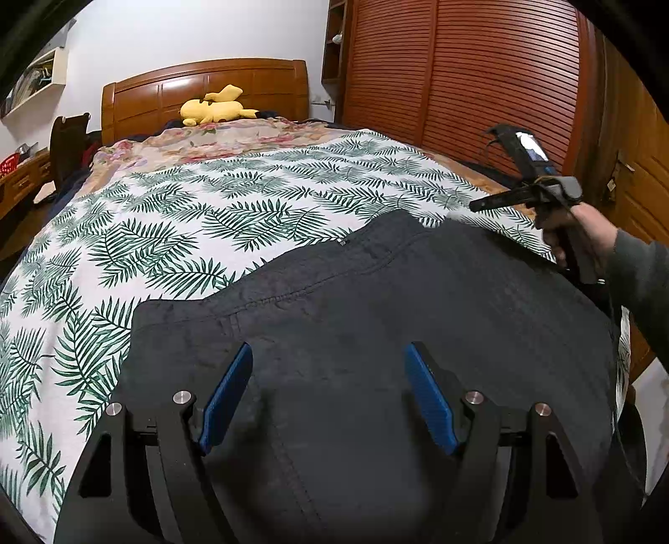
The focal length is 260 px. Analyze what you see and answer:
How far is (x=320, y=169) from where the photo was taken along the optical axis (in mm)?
598

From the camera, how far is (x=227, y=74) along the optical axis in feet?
3.633

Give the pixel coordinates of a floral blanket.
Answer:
(209, 142)

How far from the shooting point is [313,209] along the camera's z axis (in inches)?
16.52

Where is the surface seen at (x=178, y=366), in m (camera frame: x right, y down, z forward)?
(-0.103, 0.057, 0.150)

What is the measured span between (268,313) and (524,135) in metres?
0.350

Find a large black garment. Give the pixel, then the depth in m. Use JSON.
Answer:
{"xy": [376, 318], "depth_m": 0.197}

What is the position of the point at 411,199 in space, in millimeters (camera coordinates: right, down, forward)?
(167, -168, 484)

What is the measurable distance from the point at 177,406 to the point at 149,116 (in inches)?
66.86

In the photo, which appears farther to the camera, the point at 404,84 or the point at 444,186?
the point at 404,84

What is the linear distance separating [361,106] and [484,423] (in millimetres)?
1558

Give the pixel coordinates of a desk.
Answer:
(21, 180)

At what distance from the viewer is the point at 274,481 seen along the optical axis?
10.2 cm

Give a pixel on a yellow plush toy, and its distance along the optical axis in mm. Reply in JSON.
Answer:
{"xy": [215, 110], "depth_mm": 1081}

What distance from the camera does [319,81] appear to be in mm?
1451

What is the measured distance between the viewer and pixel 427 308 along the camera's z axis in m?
0.206

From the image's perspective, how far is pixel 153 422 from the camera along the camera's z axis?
0.062m

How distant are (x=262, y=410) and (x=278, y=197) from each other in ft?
1.295

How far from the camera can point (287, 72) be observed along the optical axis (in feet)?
4.209

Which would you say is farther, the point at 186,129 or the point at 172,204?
the point at 186,129

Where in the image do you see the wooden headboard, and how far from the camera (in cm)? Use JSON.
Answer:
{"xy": [209, 88], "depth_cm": 110.1}

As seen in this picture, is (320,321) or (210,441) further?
(320,321)
